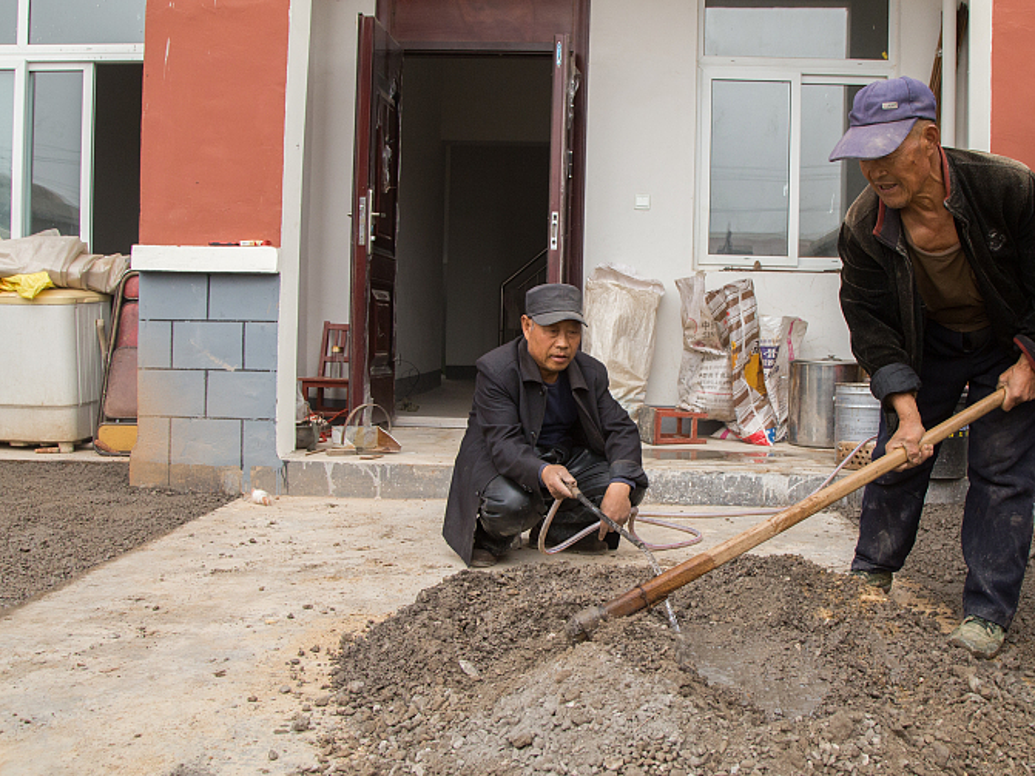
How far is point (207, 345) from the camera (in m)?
4.723
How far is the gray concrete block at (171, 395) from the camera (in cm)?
475.0
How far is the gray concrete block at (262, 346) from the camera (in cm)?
469.1
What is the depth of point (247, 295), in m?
4.691
